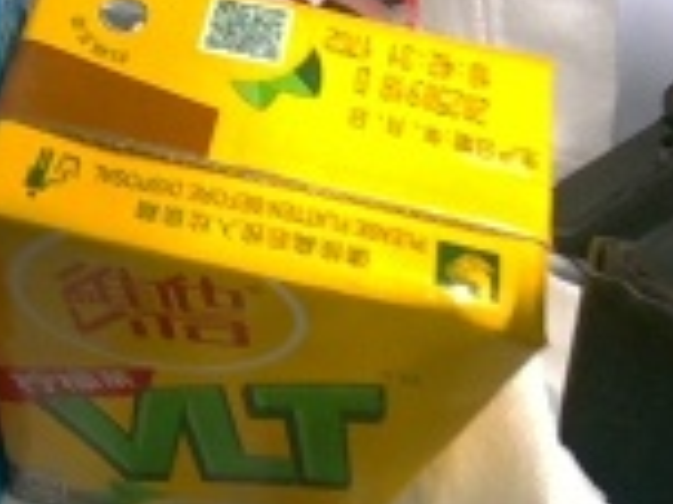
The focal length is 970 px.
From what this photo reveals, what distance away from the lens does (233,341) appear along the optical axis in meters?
0.116

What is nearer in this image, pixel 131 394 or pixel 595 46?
pixel 131 394

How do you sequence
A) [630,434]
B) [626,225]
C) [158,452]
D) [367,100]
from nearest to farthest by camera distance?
[630,434] → [367,100] → [158,452] → [626,225]

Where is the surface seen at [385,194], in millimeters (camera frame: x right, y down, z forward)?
(5, -6, 108)

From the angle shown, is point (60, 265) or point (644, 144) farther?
point (644, 144)

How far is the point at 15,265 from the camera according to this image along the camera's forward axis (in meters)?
0.105

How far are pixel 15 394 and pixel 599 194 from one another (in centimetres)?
12.1

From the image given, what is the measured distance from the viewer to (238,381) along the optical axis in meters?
0.125

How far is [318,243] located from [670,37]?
0.218 m

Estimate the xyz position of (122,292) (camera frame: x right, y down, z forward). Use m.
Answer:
(-0.025, 0.005, 0.108)

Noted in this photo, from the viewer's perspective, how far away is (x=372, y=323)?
10.8 centimetres

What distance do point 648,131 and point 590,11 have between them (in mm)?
29

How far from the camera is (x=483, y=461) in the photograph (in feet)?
0.492

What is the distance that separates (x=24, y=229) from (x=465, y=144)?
0.165ft

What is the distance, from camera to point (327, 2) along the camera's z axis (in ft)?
0.541

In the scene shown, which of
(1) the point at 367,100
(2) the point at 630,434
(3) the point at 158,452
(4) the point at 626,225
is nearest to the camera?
(2) the point at 630,434

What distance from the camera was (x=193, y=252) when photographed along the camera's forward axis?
0.101m

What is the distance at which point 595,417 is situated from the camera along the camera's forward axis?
98mm

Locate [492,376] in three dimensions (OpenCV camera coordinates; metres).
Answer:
(0.017, 0.014, 0.112)

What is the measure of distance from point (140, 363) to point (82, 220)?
0.030 meters

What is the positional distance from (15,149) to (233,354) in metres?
0.037

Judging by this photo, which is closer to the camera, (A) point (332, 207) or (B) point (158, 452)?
(A) point (332, 207)

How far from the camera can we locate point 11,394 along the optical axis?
0.136m
